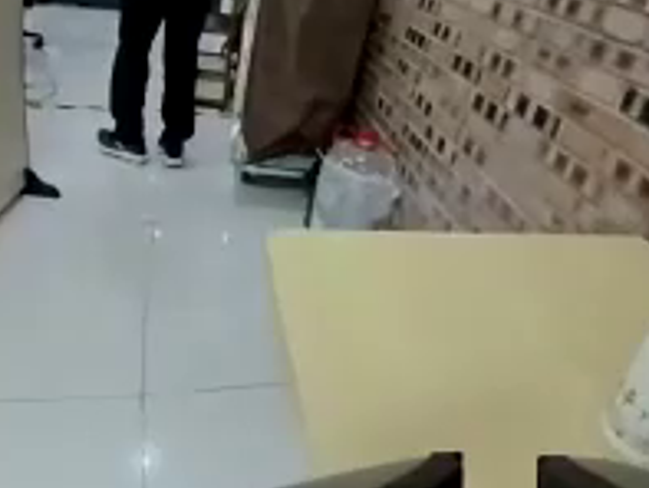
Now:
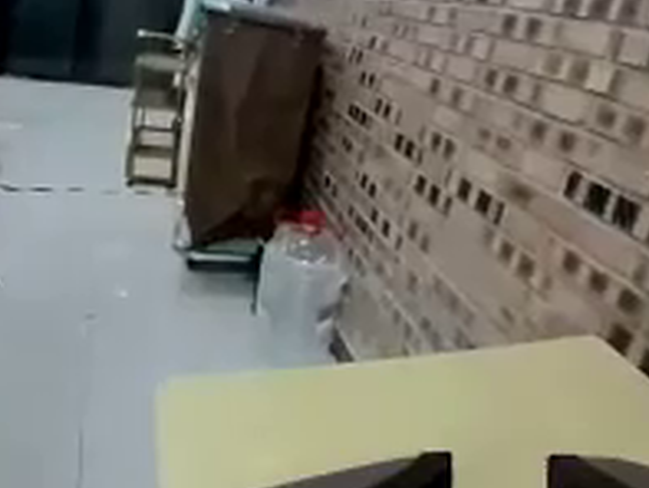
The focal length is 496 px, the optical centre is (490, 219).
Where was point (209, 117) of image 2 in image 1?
[270, 36]
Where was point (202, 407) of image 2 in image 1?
[309, 252]
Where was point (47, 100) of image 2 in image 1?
[97, 26]
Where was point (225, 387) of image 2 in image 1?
[327, 240]
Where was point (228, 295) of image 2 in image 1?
[283, 207]
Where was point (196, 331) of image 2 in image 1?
[252, 238]
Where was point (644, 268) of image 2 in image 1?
out of view
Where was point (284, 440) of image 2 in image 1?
[382, 281]
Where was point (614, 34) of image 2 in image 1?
out of view
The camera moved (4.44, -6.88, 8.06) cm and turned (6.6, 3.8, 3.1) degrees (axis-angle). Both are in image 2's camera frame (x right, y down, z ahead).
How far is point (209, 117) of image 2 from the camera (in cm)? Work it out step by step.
Match in image 1: (270, 36)
Lens distortion: too large to triangulate
Estimated depth ≈ 159.3 cm
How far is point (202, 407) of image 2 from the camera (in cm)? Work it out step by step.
Match in image 1: (309, 252)
Lens distortion: too large to triangulate
Estimated depth ≈ 40.3 cm
